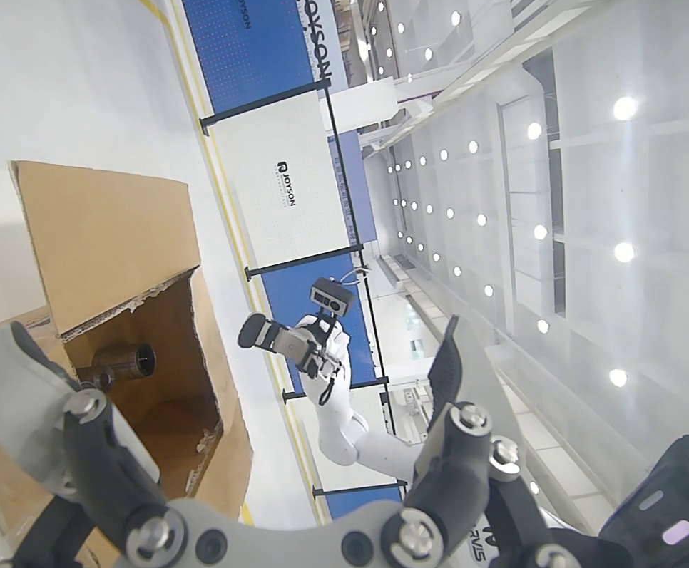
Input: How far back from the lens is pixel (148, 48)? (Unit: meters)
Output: Somewhere near 2.195 m.
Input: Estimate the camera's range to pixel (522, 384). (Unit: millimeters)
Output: Roughly 6492 mm from the viewpoint.
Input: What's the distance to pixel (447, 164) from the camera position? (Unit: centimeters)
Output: The camera is 757.4 cm from pixel (447, 164).
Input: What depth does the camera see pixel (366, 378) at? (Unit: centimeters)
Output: It's roughly 352.6 cm from the lens.
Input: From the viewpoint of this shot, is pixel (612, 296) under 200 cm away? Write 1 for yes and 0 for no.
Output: 0
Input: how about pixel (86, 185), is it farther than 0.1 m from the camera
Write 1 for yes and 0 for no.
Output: 1
